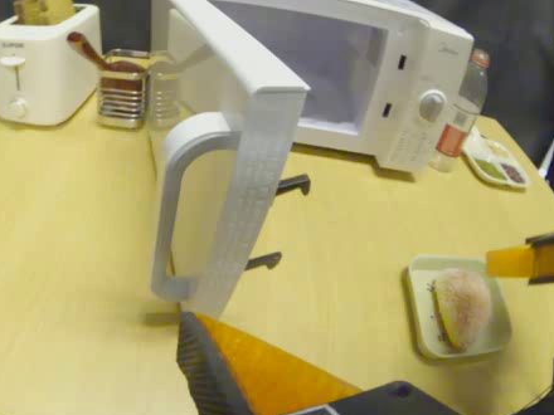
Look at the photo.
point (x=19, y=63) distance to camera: 44 centimeters
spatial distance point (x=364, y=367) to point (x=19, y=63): 61 centimeters
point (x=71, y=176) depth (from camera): 46 centimeters
